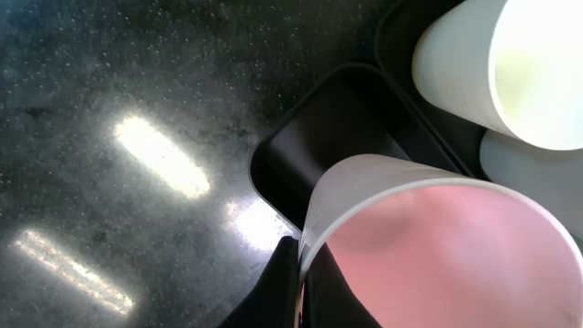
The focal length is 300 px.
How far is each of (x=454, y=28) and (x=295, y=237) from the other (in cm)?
15.3

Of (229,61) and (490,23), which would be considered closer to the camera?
(490,23)

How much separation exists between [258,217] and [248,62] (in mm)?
100

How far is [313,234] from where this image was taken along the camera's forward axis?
8.5 centimetres

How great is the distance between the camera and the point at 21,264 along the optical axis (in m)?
0.189

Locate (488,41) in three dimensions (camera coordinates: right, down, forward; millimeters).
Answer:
(72, -45, 109)

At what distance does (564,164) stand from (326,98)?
12.3 cm

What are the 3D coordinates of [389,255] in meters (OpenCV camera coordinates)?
(0.047, 0.044, 0.142)

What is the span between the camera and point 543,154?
15.1cm

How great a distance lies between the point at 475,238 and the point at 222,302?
0.562 ft

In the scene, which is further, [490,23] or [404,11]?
[404,11]

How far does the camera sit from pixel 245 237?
205 mm

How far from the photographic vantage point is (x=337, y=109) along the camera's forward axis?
19.1cm

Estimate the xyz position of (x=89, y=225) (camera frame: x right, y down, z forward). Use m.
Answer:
(-0.132, 0.040, 0.190)

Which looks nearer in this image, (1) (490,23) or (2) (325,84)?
(1) (490,23)

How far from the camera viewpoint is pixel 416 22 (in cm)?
18.6

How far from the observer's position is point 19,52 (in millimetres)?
163

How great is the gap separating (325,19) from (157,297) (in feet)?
0.709

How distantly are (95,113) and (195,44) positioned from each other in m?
0.073

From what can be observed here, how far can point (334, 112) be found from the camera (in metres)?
0.192

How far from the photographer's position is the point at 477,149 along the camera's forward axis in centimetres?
20.2
